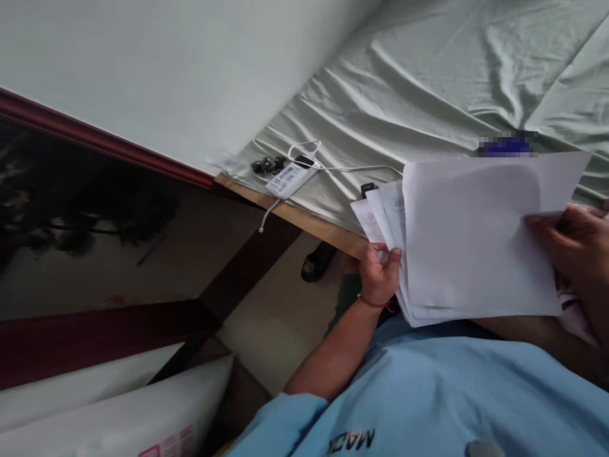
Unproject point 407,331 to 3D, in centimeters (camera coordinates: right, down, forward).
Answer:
(17.7, 25.0, 31.8)

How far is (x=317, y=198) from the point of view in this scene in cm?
49.9

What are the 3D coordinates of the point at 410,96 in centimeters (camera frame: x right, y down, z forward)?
(24.4, -42.5, 43.3)

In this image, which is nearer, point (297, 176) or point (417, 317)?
point (417, 317)

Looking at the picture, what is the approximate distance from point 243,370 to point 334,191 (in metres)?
1.337

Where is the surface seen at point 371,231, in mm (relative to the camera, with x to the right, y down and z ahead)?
(110, 7, 329)

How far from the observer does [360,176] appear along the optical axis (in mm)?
444

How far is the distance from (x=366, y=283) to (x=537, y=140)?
449 mm

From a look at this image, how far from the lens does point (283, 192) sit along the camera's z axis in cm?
53.6

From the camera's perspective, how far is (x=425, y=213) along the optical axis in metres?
0.256

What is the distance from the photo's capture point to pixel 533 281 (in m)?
0.187

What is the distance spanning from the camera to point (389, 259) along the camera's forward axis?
0.957ft

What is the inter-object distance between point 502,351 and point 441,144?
474 millimetres

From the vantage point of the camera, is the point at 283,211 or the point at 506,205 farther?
the point at 283,211

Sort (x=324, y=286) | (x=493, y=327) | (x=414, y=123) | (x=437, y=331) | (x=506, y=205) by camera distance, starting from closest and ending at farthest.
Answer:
(x=506, y=205)
(x=493, y=327)
(x=437, y=331)
(x=414, y=123)
(x=324, y=286)

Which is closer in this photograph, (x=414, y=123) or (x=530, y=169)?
(x=530, y=169)

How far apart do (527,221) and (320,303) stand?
94.7cm

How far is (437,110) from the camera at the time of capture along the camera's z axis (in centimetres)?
37.9

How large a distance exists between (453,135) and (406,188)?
0.262m

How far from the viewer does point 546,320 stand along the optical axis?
6.87 inches

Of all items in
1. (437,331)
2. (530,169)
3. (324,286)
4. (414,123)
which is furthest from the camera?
(324,286)

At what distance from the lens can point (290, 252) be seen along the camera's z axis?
1.214 meters

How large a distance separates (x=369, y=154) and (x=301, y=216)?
0.835 feet
